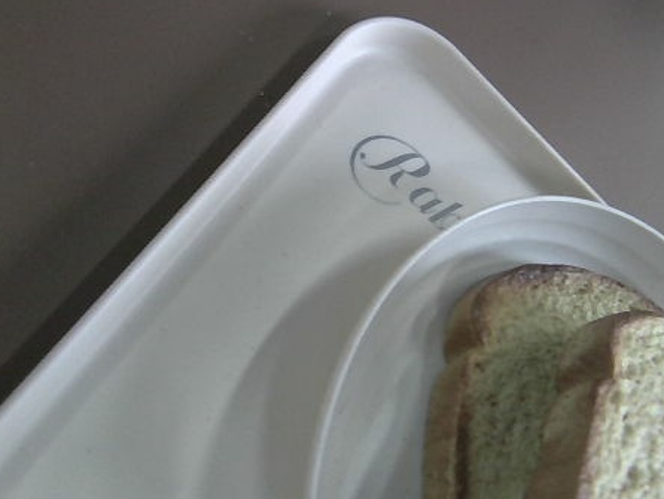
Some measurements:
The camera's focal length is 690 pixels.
(1) Would you say point x=137, y=197 lies more than 7.6 centimeters from where the camera is? True or false?
Solution: True
(2) For this image, is the camera closer to the tray at x=157, y=420 or not, when compared with point x=629, y=160? True or false?
Solution: True
(3) please estimate depth for point x=106, y=408
Solution: 16.6 centimeters
(4) how far away is point x=608, y=146 from the camera in this shot
Solution: 26.8 centimeters
(5) Tell me the distance from the viewpoint to point x=283, y=471.
Solution: 18.2 centimeters
(6) Calculate the distance from the tray at x=157, y=420 to point x=106, y=408.
Solution: 1.2 centimeters
